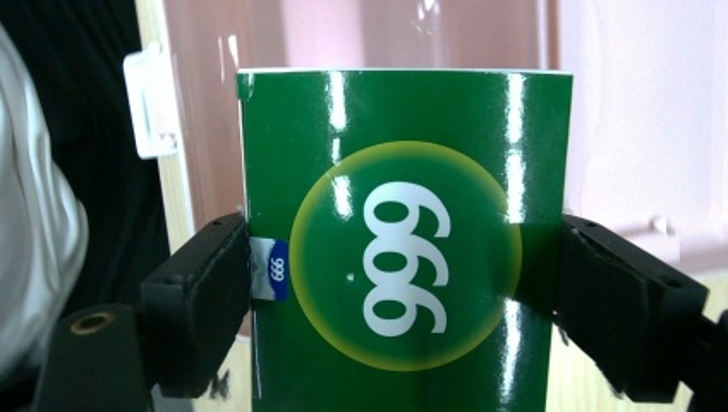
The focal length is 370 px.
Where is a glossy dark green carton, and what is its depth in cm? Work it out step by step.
Pixel: (406, 160)
Endpoints: (279, 240), (557, 240)
Size in the image = 557 - 279 = 278 px
Actual size ≈ 6.4 cm
Depth = focal length * actual size / size in the image = 370 * 6.4 / 278 = 8.5 cm
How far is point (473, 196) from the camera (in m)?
0.08
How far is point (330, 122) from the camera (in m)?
0.08
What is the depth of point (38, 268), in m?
0.30
